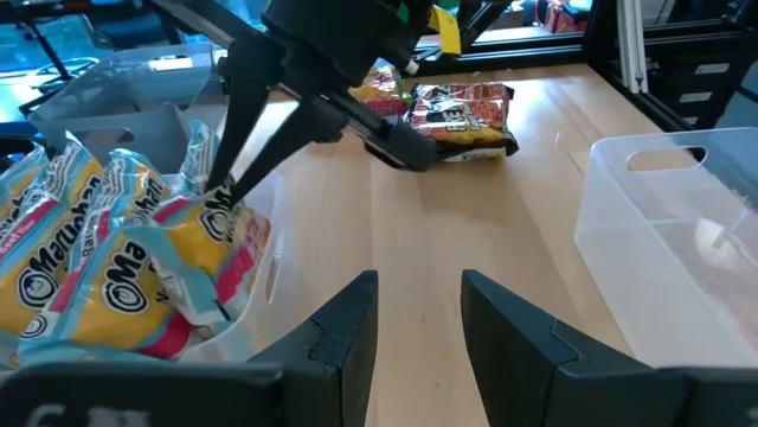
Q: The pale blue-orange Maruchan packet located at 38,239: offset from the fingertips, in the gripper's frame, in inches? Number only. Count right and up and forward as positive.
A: -7.4, -0.9, 3.3
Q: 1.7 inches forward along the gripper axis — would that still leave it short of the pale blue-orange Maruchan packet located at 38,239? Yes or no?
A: Yes
